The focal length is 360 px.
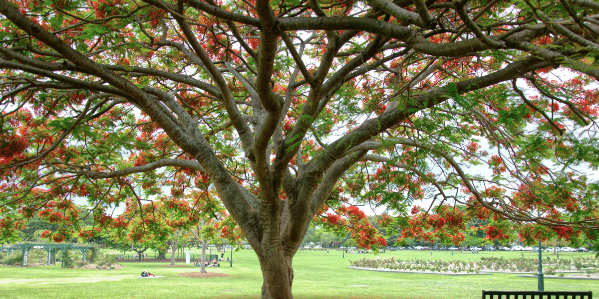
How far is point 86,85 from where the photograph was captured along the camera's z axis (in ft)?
12.4

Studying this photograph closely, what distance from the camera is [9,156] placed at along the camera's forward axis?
5.59 m

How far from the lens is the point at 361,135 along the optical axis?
12.4 ft

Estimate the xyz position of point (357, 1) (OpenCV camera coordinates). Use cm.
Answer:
(66, -168, 405)

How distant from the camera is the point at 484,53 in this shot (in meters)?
3.20

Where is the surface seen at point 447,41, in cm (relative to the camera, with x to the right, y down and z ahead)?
(257, -188, 621)

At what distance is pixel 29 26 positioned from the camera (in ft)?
9.48

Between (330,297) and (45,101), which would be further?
(330,297)

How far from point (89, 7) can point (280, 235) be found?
12.8 ft

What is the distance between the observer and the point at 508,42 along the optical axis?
89.9 inches

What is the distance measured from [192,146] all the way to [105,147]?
215cm

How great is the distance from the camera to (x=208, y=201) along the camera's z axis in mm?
8516

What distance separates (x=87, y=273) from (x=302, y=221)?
2159 cm

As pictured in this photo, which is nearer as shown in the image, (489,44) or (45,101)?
(489,44)

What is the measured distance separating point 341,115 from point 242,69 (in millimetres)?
3200

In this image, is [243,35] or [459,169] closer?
[459,169]

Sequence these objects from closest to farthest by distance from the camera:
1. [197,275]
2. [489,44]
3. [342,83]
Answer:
[489,44] → [342,83] → [197,275]

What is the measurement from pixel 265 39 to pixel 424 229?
7432mm

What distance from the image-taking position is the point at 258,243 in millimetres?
4836

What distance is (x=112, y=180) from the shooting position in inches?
316

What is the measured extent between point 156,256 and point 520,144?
153ft

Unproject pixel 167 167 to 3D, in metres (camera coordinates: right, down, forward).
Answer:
(-3.18, 0.44, 8.60)

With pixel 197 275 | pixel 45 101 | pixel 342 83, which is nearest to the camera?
pixel 342 83
